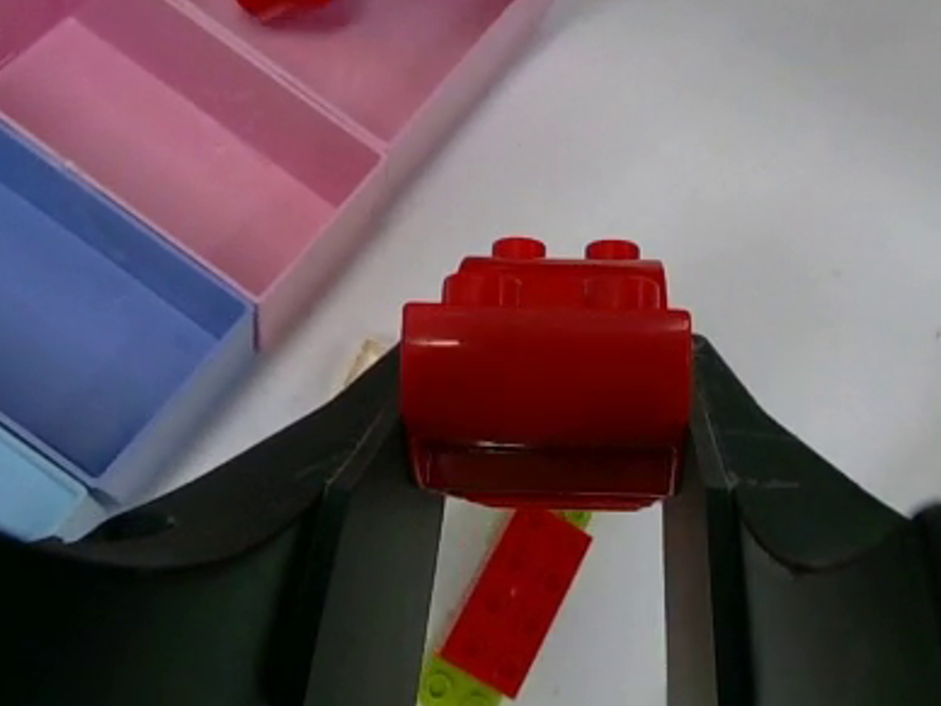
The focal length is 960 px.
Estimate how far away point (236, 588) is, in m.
0.060
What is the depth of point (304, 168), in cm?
39.7
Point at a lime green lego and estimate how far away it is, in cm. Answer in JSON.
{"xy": [462, 699], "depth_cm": 33.9}
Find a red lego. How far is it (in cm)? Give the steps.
Pixel: (510, 615)
Edges: (478, 578), (553, 616)
Apparent span = sqrt((553 - 478)**2 + (616 - 578)**2) = 84 px
Actual span ~ 3.1 cm
Depth = focal length * actual span / apparent span = 960 * 3.1 / 84 = 35.4 cm
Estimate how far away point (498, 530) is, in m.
0.384
